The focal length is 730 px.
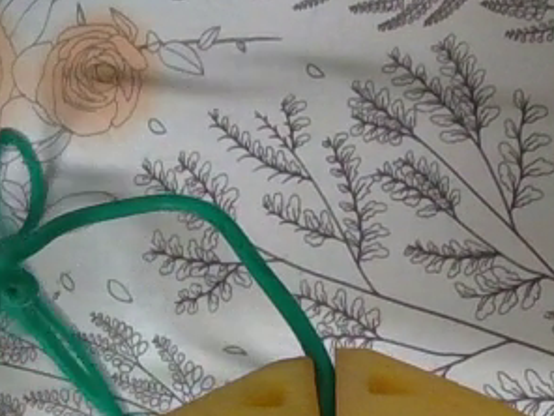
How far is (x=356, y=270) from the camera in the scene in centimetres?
14.9

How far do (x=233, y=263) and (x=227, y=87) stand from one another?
0.037 meters

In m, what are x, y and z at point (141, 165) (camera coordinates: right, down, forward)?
(-0.030, -0.010, 0.163)

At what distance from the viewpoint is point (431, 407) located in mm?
77

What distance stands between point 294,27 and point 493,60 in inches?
1.64

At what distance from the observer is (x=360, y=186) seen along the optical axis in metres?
0.148

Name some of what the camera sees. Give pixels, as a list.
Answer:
- green cable [0,270]

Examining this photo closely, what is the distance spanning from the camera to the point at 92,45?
0.167m

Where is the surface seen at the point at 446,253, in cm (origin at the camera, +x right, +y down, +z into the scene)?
(3.3, 0.9, 14.3)

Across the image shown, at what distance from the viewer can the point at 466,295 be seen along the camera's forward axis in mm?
142

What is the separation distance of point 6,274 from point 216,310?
0.047 meters

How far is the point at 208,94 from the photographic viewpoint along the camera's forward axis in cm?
15.8

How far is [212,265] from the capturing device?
158 mm

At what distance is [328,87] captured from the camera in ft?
0.491

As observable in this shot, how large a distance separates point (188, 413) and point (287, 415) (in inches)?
0.41

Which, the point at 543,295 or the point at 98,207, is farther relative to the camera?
the point at 98,207

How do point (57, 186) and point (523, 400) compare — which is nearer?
point (523, 400)
